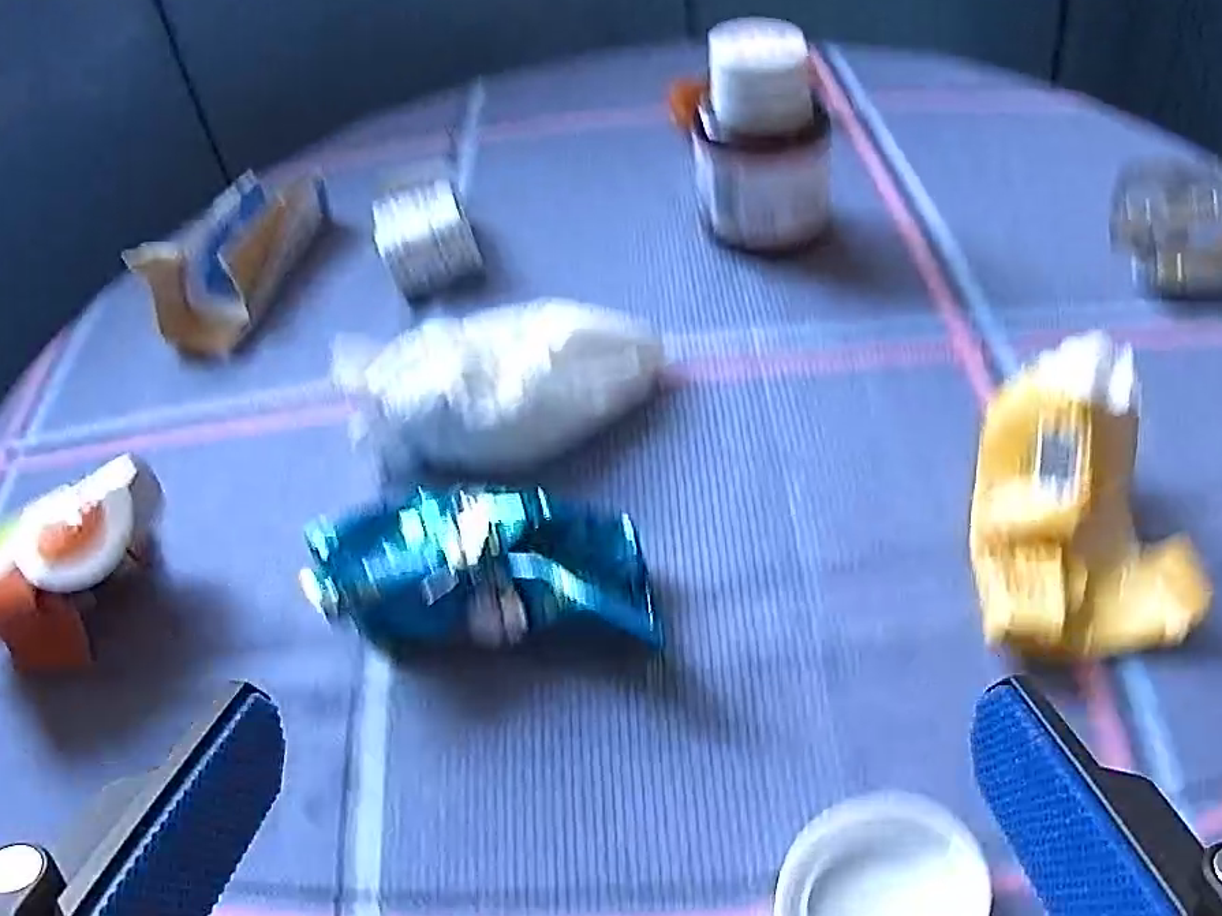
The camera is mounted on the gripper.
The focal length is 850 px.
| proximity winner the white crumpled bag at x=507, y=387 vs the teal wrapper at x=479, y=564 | teal wrapper |
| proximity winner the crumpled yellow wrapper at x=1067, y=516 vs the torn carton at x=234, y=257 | crumpled yellow wrapper |
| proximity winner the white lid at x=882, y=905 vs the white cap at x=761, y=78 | white lid |
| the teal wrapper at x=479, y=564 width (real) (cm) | 3.6 |
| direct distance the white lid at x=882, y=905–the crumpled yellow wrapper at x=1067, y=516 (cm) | 9.5 |
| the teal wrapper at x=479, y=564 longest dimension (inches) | 3.0 |
